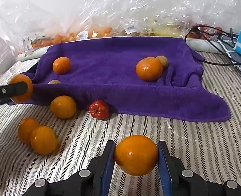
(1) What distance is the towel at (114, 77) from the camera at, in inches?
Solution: Approximately 10.3 inches
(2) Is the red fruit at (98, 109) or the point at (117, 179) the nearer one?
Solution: The point at (117, 179)
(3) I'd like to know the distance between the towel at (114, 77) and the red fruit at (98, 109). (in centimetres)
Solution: Approximately 9.4 centimetres
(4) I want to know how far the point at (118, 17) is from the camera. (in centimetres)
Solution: Approximately 42.4 centimetres
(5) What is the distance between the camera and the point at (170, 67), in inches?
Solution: Approximately 9.9 inches
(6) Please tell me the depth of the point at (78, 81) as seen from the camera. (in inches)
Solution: Approximately 10.6 inches
